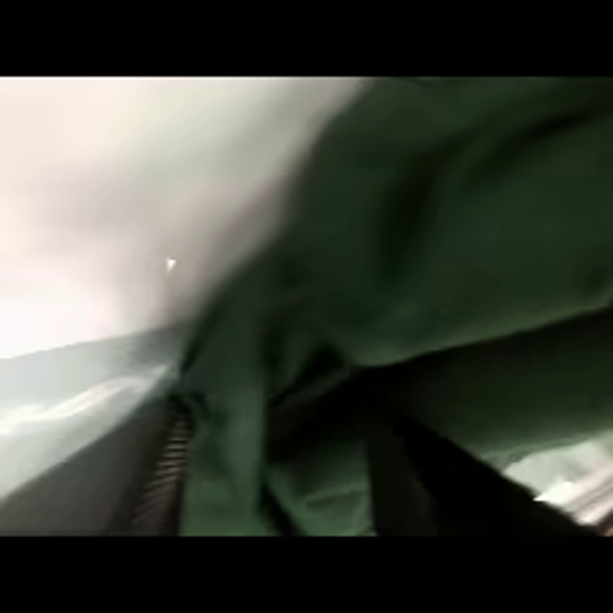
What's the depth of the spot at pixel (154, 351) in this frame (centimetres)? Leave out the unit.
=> 16.7
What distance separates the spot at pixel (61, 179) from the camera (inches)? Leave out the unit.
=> 4.9
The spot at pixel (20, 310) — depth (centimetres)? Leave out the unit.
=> 13.9
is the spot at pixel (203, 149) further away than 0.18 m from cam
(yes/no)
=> no
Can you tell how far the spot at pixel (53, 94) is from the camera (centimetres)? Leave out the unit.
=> 11.4
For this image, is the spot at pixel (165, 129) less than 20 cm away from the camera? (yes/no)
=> yes
